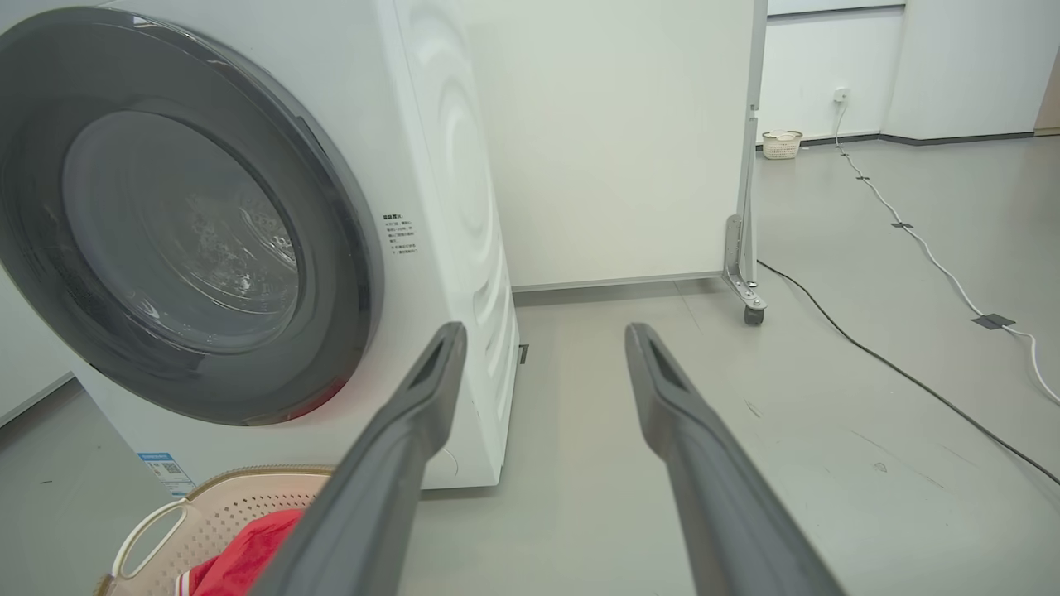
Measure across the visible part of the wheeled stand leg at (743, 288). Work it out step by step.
Real size ≈ 27.7 cm
Opposite edges: (726, 224), (754, 325)
Size in pixels = √((754 − 726)² + (325 − 224)²) = 105 px
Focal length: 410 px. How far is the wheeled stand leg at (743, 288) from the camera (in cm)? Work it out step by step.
Depth = focal length × real size ÷ size in pixels = 410 × 27.7 ÷ 105 = 108.2 cm
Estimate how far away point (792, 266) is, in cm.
124.2
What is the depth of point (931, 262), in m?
1.127
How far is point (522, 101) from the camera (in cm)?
93.9
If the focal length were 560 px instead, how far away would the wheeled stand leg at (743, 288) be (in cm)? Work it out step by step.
Depth = focal length × real size ÷ size in pixels = 560 × 27.7 ÷ 105 = 147.7 cm
